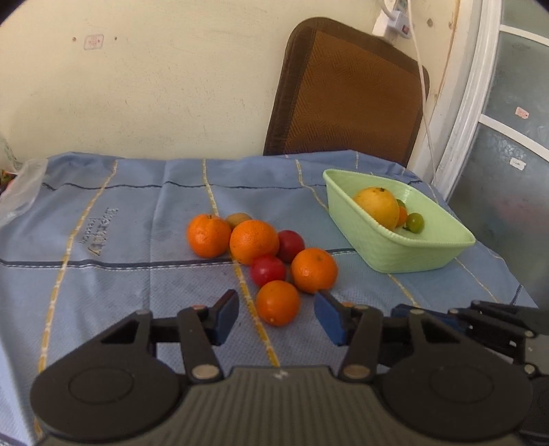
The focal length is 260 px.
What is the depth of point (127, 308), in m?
0.151
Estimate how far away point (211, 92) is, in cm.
35.7
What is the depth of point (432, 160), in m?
0.555
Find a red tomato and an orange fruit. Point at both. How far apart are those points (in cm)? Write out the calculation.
Red tomato: pixel (267, 268), depth ≈ 18.5 cm
Orange fruit: pixel (313, 267), depth ≈ 19.3 cm
Gap across the image ≈ 3.4 cm
Depth gap = 19.3 - 18.5 = 0.8 cm
Straight-line distance = √(gap across the image² + depth gap²) = √(3.4² + 0.8²) = 3.5 cm
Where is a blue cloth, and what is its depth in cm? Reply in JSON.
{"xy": [132, 259], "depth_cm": 19.0}
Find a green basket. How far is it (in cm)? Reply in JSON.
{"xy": [399, 251], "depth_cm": 21.6}
